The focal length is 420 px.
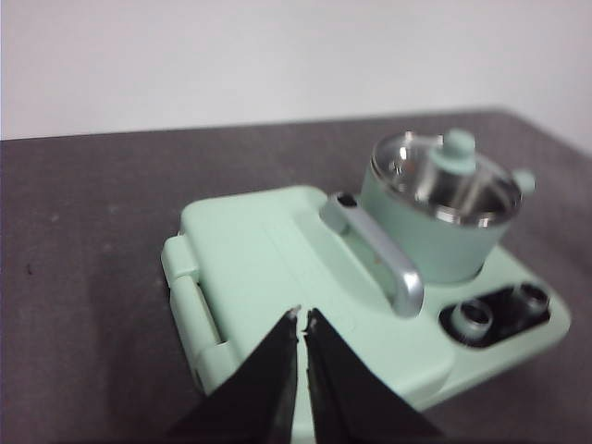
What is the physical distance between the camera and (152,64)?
639mm

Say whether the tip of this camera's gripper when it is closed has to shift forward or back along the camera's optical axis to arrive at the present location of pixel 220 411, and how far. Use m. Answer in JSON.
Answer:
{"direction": "back", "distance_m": 0.049}

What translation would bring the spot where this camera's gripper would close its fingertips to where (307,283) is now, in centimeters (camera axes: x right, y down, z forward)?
(0.3, 2.4, 24.3)

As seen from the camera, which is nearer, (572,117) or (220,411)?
(220,411)

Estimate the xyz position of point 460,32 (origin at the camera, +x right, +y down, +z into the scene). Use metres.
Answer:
(0.323, -0.391, 0.870)

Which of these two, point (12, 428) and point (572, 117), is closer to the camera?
point (12, 428)

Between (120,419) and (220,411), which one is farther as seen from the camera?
(120,419)

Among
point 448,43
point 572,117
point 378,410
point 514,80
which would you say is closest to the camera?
point 378,410

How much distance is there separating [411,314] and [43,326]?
1.086 ft

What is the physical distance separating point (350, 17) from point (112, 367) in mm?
659

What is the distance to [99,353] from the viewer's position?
1.233 feet

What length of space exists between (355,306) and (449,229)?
11.4 cm

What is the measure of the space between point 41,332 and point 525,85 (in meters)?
1.151

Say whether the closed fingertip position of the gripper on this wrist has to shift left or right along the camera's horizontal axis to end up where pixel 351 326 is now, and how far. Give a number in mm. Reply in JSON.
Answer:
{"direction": "right", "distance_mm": 37}

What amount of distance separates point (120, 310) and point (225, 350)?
16.1 cm

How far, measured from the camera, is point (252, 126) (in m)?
0.769

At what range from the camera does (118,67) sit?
621 millimetres

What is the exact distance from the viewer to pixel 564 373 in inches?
17.43

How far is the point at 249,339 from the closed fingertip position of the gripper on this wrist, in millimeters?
202

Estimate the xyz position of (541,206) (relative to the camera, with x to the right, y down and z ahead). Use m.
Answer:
(0.401, -0.026, 0.710)

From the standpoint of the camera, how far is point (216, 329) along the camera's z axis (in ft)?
1.094

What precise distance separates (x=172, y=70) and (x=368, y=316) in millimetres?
513

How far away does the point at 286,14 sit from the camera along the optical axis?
2.244 feet

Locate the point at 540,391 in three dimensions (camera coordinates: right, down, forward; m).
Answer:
(0.236, 0.169, 0.420)

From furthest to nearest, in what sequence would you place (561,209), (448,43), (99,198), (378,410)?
(448,43) → (561,209) → (99,198) → (378,410)

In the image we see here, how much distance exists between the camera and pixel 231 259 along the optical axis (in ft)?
1.226

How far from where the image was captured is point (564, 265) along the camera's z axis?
0.592 meters
